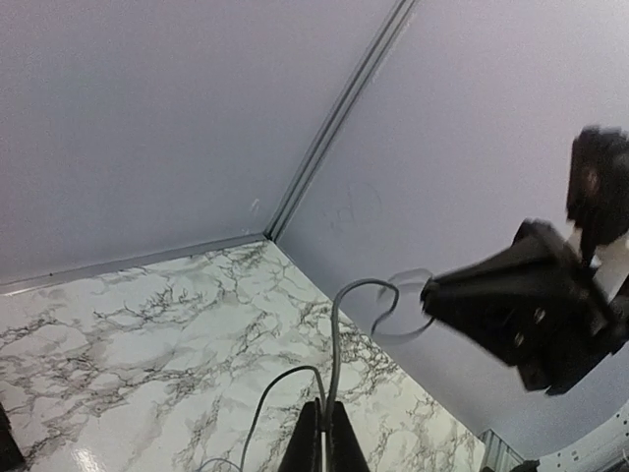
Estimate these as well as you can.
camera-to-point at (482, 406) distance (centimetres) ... 62.6
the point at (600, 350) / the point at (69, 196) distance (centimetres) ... 57.2
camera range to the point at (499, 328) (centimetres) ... 16.2
